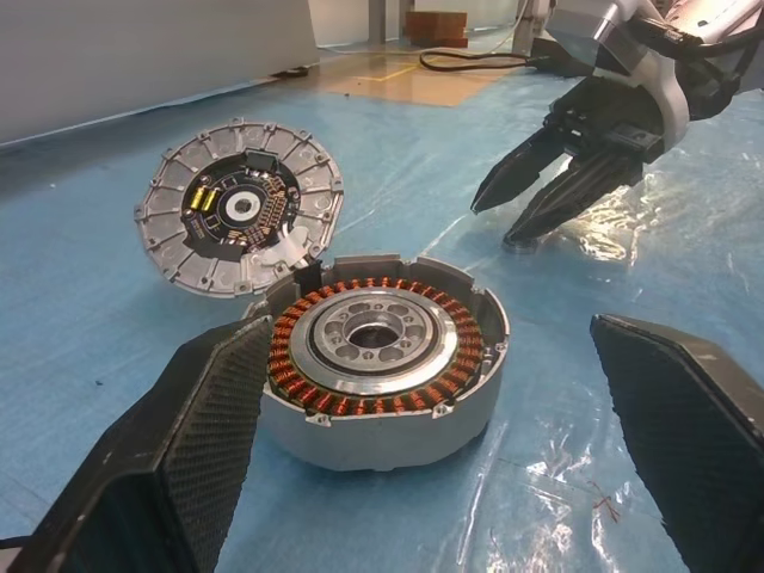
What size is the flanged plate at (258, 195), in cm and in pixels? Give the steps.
Actual span ≈ 9.1 cm
Edge pixels: (152, 257), (328, 155)
Apparent span = √((328 - 152)² + (257 - 155)²) = 203 px
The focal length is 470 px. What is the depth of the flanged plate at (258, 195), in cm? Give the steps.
Depth = focal length × actual span / apparent span = 470 × 9.1 / 203 = 21.1 cm
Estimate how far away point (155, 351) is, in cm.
20.3
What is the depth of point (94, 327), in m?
0.217
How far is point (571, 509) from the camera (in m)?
0.141
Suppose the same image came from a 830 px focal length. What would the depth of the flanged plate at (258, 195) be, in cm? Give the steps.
Depth = focal length × actual span / apparent span = 830 × 9.1 / 203 = 37.2 cm
